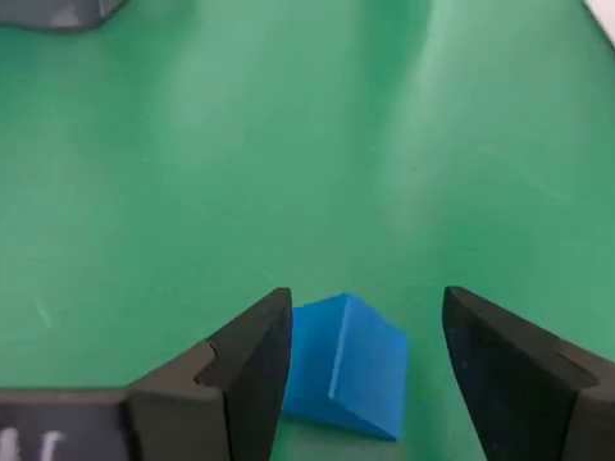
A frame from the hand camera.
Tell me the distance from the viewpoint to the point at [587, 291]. 14.2 cm.
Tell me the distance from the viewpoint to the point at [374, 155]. 18.6 cm.
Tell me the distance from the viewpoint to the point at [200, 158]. 18.0 cm.
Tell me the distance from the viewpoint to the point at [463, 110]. 21.2 cm.
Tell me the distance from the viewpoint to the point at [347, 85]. 22.4 cm.
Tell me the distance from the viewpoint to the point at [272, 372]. 8.1 cm.
